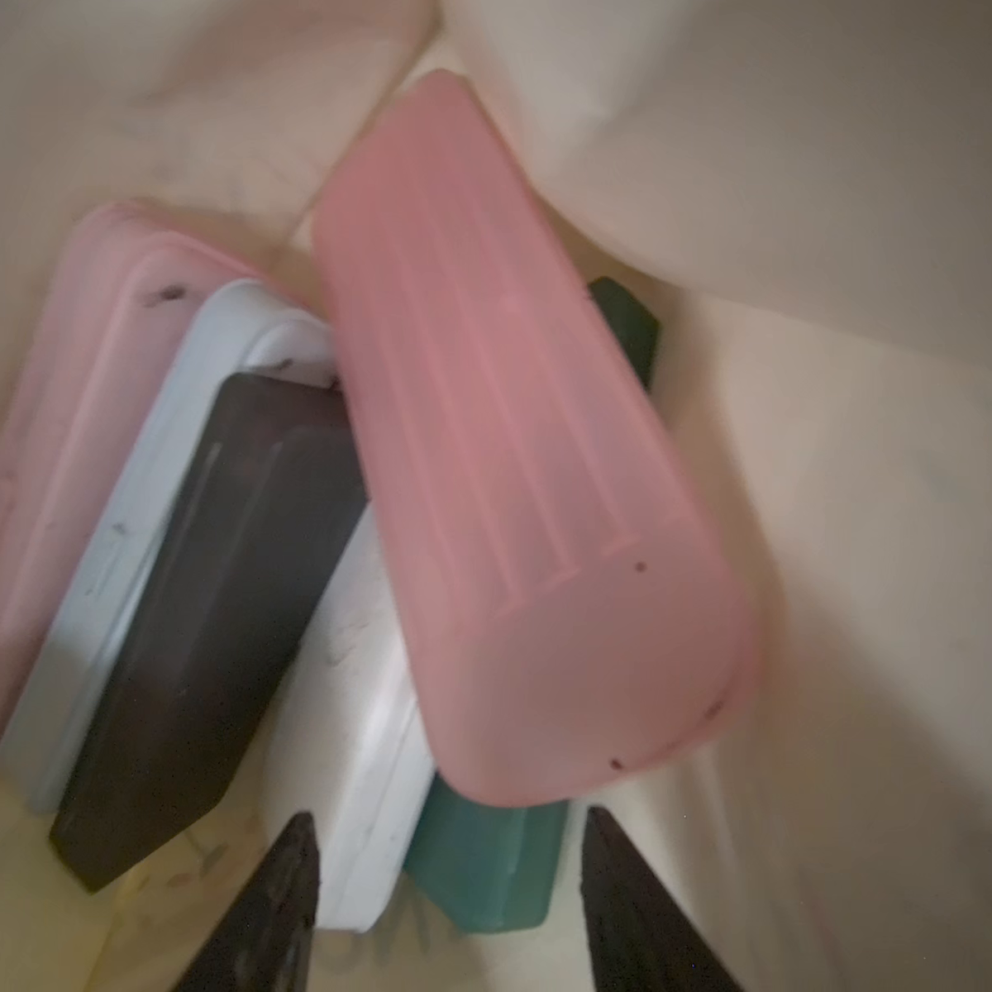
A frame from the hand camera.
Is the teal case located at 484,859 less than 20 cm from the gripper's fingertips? Yes
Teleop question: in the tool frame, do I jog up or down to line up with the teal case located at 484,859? Down
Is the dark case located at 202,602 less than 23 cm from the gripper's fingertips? Yes
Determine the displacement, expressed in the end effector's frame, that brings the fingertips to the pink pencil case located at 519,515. Right by 1.9 cm, up by 3.0 cm, forward by 5.2 cm
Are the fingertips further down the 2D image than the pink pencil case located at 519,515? Yes
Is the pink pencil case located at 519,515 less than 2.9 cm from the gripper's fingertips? No
